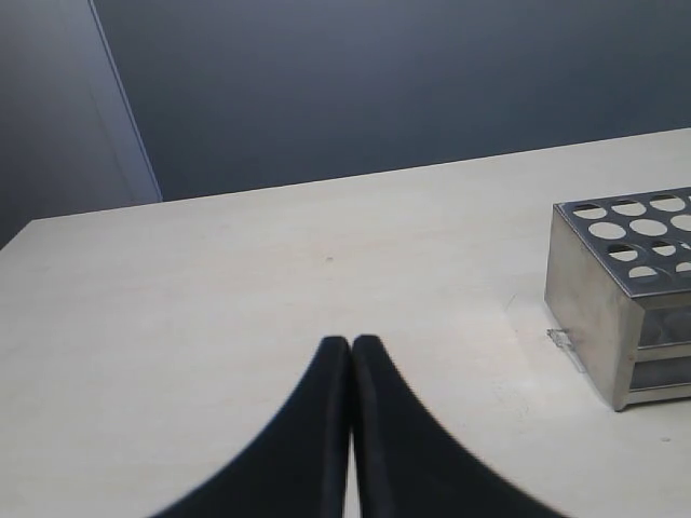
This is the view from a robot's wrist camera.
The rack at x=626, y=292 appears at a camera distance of 11.9 inches.
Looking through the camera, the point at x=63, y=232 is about 26.7 inches away.
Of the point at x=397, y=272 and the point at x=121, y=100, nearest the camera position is the point at x=397, y=272.
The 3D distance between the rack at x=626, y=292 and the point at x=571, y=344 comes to 3.9 inches.
